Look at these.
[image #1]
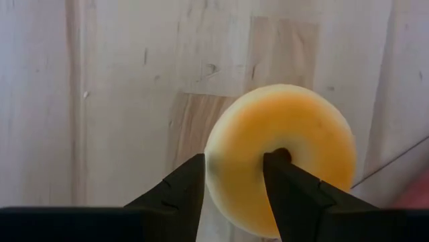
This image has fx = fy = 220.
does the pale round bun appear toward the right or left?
right
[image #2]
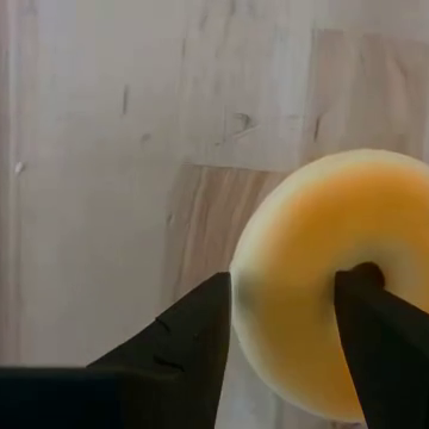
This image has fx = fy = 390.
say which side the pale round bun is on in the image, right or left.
right
